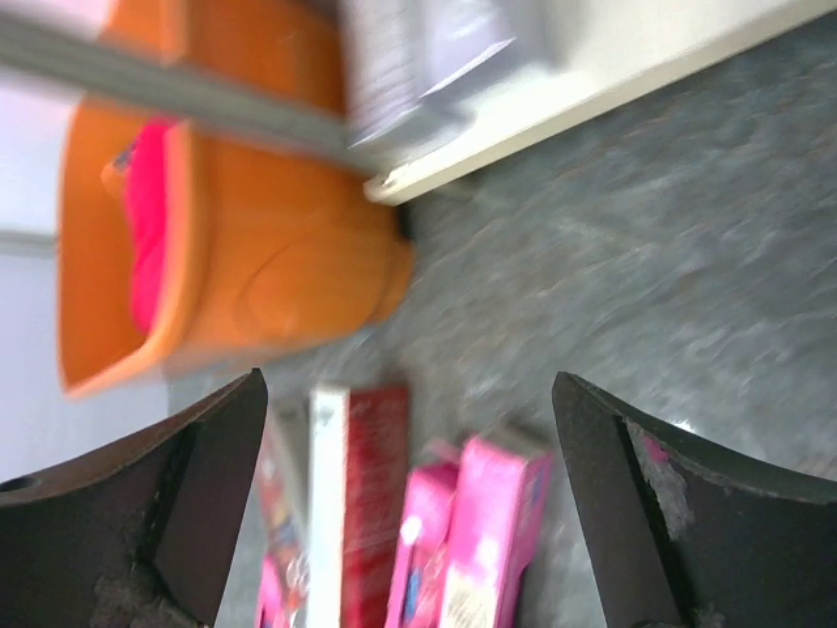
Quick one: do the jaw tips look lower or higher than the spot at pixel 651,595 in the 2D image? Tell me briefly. In the 2D image, the jaw tips appear higher than the spot at pixel 651,595.
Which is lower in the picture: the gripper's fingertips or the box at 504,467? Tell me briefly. In the picture, the box at 504,467 appears lower than the gripper's fingertips.
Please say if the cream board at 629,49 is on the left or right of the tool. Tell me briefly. Right, as far as I can tell.
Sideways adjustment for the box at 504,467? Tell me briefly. 4.7 cm to the right or so.
